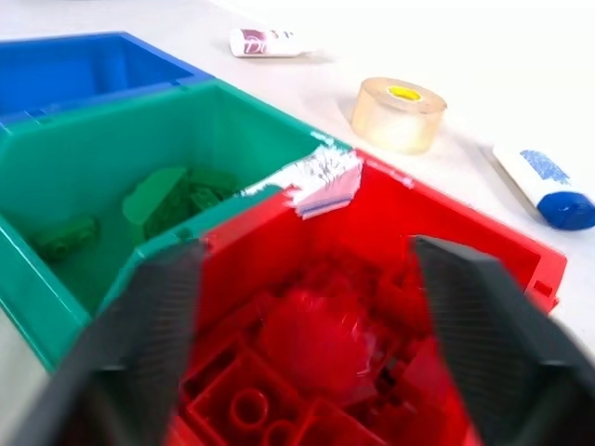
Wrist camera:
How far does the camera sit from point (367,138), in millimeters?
The camera is 429 mm from point (367,138).
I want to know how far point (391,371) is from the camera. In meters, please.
That's 0.173 m.
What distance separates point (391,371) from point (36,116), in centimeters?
roughly 22.2 cm
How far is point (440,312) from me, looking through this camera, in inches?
3.4 in or so.
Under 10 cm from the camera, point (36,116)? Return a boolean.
False
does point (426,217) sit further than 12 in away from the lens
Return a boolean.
False
